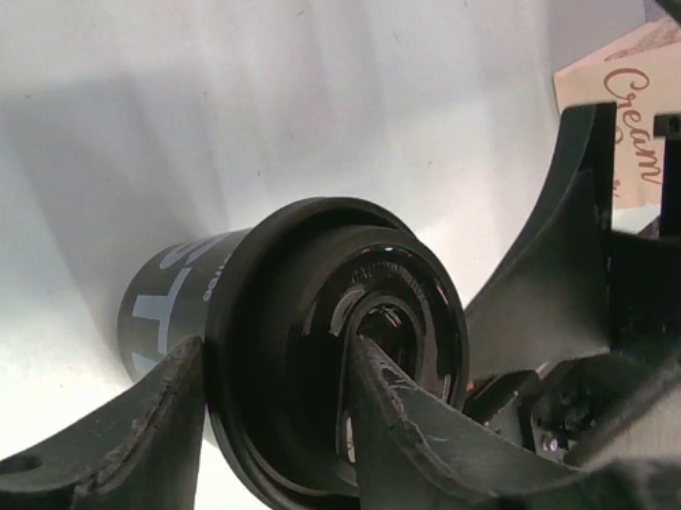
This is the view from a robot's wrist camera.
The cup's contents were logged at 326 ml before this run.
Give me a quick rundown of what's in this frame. A dark disposable cup with a glossy black lid is lying tilted on a white surface, with black gripper fingers around the lid. At the upper right there's a peach-coloured item with brown script lettering, partly hidden behind black gripper parts.
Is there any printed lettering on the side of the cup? Yes, pale letters.
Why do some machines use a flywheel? A flywheel stores rotational energy so the machine's speed stays steadier.
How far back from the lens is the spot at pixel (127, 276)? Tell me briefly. I'd estimate 216 millimetres.
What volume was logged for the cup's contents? 326 ml
